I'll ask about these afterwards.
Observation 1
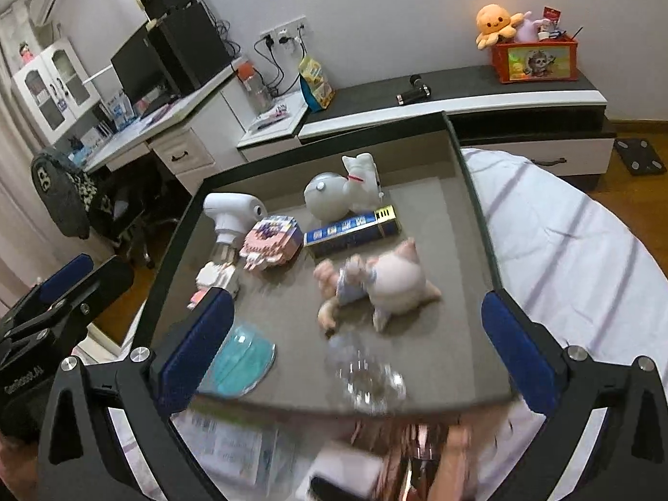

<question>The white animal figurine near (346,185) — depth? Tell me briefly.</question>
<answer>I'd estimate 24.5 cm.</answer>
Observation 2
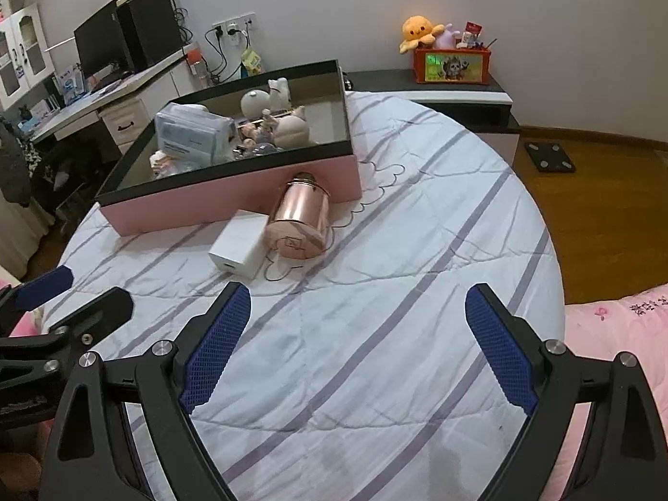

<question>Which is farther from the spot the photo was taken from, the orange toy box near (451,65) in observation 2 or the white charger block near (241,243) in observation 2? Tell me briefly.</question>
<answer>The orange toy box is the more distant one.</answer>
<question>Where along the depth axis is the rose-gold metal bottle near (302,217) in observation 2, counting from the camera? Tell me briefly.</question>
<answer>Depth: 20.5 cm.</answer>
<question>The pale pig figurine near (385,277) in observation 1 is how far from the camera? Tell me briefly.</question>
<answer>17.8 cm, roughly.</answer>
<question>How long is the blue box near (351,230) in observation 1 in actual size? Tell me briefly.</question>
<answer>About 7.9 cm.</answer>
